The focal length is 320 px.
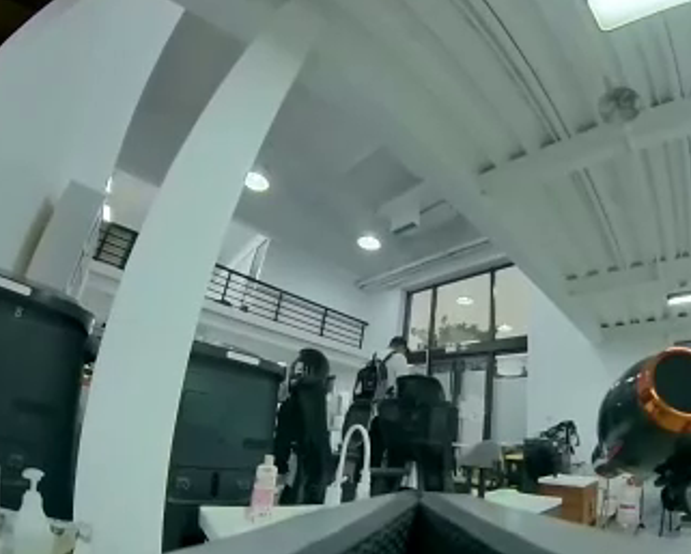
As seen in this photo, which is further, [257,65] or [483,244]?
[483,244]

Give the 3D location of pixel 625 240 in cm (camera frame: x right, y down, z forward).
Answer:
(257.1, -44.0, 237.2)

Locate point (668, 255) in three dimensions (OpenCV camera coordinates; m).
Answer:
(3.186, -0.349, 2.313)

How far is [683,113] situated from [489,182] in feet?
4.362

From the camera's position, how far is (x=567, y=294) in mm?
3134

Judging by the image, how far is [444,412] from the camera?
5.536 ft

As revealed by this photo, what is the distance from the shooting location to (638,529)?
211.6 cm

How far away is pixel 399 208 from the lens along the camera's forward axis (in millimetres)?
6763

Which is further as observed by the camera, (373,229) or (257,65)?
(373,229)

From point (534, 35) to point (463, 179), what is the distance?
97.7 cm

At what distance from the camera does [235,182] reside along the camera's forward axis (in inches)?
40.58

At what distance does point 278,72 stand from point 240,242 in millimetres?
7395

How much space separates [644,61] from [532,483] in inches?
189.75

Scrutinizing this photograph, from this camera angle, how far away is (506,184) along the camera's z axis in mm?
2076

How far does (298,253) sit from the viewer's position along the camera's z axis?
838.3 cm

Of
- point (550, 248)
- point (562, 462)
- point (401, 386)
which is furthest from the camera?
point (562, 462)

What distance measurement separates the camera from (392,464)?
1.784 m

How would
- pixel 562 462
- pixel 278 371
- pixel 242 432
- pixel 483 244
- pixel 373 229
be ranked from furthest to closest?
pixel 373 229 > pixel 483 244 > pixel 562 462 > pixel 278 371 > pixel 242 432

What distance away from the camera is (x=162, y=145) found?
20.582 ft

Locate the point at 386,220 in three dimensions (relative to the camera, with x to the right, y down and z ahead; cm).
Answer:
(89.7, -127.8, 735.2)

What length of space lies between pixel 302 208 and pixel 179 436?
6850 millimetres

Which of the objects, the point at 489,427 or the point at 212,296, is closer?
the point at 489,427

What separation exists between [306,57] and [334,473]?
1966 millimetres
